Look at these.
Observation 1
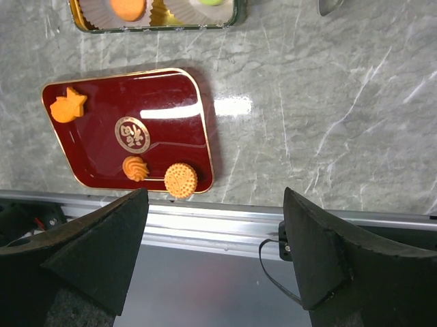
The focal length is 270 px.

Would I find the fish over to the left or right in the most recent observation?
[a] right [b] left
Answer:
b
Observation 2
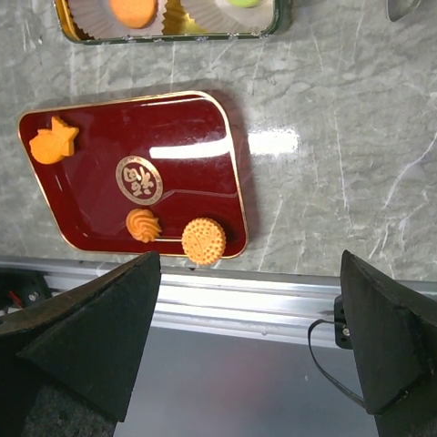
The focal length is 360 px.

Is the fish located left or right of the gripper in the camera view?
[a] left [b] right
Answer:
a
